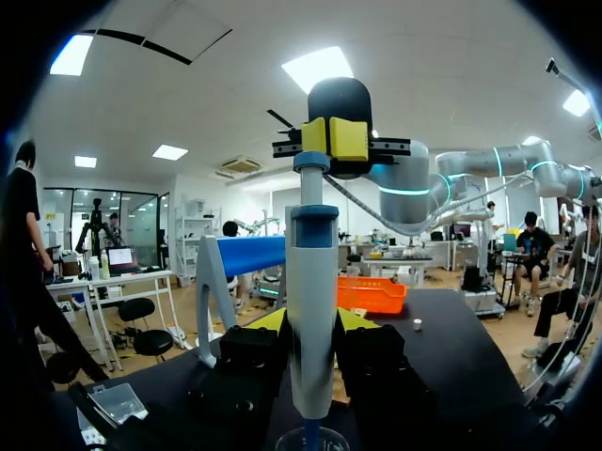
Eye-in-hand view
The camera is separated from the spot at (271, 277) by ten feet.
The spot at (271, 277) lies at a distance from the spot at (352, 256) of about five feet.
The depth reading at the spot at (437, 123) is seven feet.
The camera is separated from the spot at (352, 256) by twelve feet.
